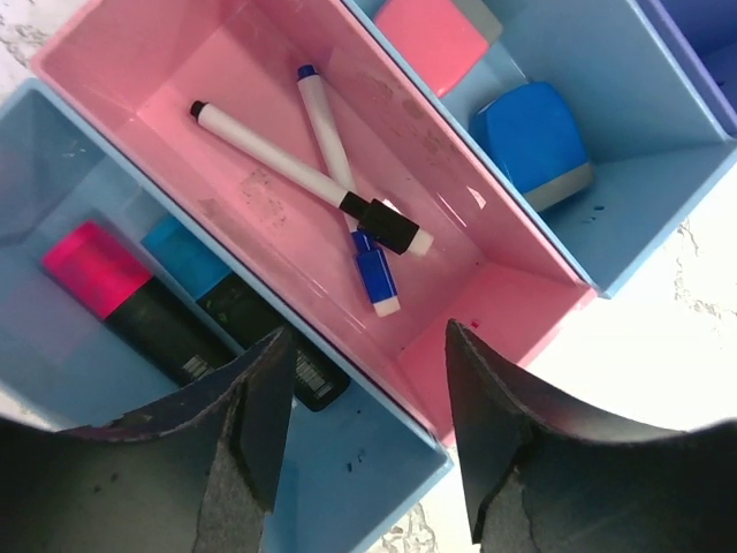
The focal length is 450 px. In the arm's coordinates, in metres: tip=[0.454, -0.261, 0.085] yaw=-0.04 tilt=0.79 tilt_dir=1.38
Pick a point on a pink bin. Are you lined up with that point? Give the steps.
Pink bin: at (131, 62)
Where the gripper would land if lowered vertically: (350, 303)
Gap right in the image: about -0.078 m
Gap up in the image: about 0.091 m
Image right, in the arm's axes = (cos(yaw), sin(yaw)) = (cos(-0.04), sin(-0.04)) = (0.999, -0.040)
Image up, in the arm's axes = (-sin(yaw), cos(yaw)) = (0.040, 0.999)
Move = gap right * image right + gap up * image up = -0.078 * (0.999, -0.040) + 0.091 * (0.040, 0.999) = (-0.074, 0.094) m
New position = tip + move = (0.454, -0.261) + (-0.074, 0.094) = (0.380, -0.167) m
Length of the move = sqrt((-0.074)^2 + 0.094^2) = 0.120 m
Lined up (within 0.02 m)? 0.120 >= 0.02, so no
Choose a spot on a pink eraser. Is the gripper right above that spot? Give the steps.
Pink eraser: at (439, 40)
Where the gripper would land if lowered vertically: (350, 303)
Gap right in the image: about 0.034 m
Gap up in the image: about 0.109 m
Image right, in the arm's axes = (cos(yaw), sin(yaw)) = (cos(-0.04), sin(-0.04)) = (0.999, -0.040)
Image up, in the arm's axes = (-sin(yaw), cos(yaw)) = (0.040, 0.999)
Move = gap right * image right + gap up * image up = 0.034 * (0.999, -0.040) + 0.109 * (0.040, 0.999) = (0.038, 0.108) m
New position = tip + move = (0.454, -0.261) + (0.038, 0.108) = (0.492, -0.153) m
Length of the move = sqrt(0.038^2 + 0.108^2) = 0.114 m
Lined up (within 0.02 m)? 0.114 >= 0.02, so no
